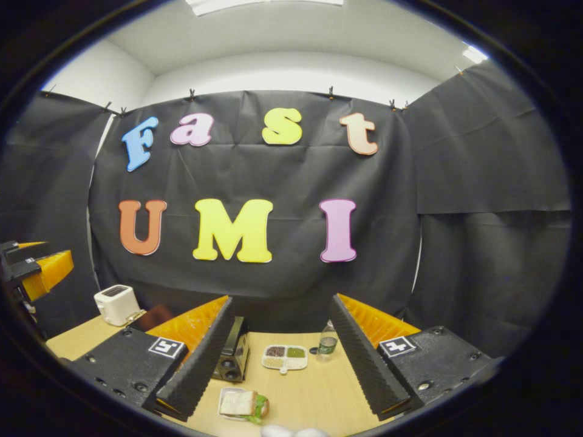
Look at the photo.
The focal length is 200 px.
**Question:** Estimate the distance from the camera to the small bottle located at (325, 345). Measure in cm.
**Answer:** The camera sees the small bottle located at (325, 345) at a depth of 49.4 cm.

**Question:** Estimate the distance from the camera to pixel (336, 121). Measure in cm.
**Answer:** The camera sees pixel (336, 121) at a depth of 81.5 cm.

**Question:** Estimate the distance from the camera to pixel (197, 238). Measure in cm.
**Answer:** The camera sees pixel (197, 238) at a depth of 75.2 cm.

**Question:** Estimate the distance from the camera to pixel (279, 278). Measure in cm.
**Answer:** The camera sees pixel (279, 278) at a depth of 76.9 cm.

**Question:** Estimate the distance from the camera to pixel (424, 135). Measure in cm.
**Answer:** The camera sees pixel (424, 135) at a depth of 69.7 cm.

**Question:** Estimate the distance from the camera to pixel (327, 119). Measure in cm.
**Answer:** The camera sees pixel (327, 119) at a depth of 81.7 cm.

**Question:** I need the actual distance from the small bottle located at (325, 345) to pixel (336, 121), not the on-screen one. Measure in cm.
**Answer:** In the real scene, the small bottle located at (325, 345) and pixel (336, 121) are separated by 104.4 cm, point to point.

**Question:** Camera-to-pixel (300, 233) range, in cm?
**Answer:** Pixel (300, 233) is at a depth of 78.3 cm.

